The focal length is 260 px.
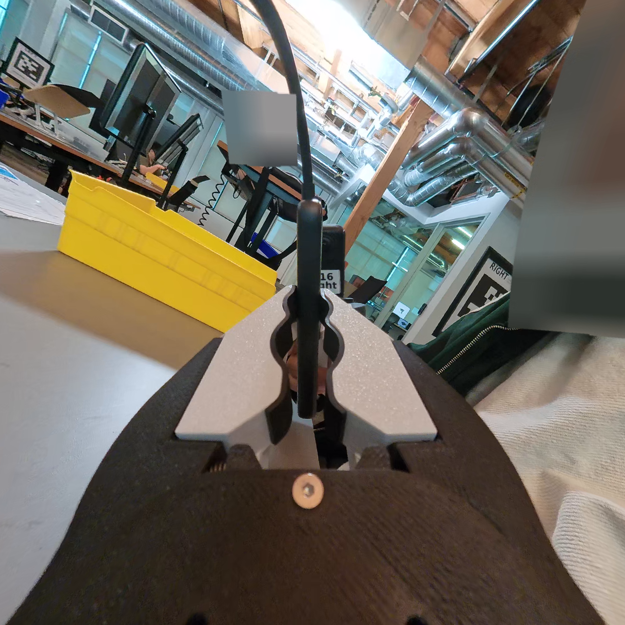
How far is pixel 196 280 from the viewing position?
0.36 metres

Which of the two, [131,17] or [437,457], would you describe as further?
[131,17]

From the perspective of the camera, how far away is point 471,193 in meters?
3.39

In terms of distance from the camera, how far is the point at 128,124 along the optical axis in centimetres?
100.3

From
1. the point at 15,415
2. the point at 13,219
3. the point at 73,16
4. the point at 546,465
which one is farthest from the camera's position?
the point at 73,16

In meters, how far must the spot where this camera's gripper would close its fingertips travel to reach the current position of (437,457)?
0.11

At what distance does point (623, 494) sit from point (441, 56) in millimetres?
3767

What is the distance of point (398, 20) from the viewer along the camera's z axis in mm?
2039

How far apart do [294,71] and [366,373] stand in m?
0.10

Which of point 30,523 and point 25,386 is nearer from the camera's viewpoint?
point 30,523

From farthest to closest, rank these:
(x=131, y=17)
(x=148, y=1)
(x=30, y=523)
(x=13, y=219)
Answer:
(x=131, y=17) > (x=148, y=1) > (x=13, y=219) > (x=30, y=523)

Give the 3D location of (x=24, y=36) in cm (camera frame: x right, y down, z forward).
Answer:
(-504.8, -483.7, 459.2)

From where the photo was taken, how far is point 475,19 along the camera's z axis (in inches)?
92.45

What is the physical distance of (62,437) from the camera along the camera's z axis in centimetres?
14.7

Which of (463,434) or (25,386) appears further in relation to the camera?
(25,386)

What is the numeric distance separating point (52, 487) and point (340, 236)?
0.910 feet

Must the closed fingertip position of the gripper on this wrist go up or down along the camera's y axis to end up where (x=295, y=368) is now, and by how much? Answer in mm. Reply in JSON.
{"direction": "down", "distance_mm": 72}

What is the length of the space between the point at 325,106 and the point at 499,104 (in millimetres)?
2451

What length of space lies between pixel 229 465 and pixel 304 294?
79mm

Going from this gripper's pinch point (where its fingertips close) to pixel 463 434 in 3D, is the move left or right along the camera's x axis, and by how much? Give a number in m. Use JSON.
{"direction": "right", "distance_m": 0.037}

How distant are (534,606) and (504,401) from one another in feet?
0.92

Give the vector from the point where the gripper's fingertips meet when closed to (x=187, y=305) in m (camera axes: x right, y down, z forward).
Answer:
(-0.179, 0.005, 0.222)

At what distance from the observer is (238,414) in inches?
2.69

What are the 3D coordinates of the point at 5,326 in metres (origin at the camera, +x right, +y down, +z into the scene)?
(-0.226, 0.010, 0.193)

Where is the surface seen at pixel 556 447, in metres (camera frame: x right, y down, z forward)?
(0.192, 0.106, 0.206)

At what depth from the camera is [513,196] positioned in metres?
2.55

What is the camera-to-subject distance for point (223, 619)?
37mm
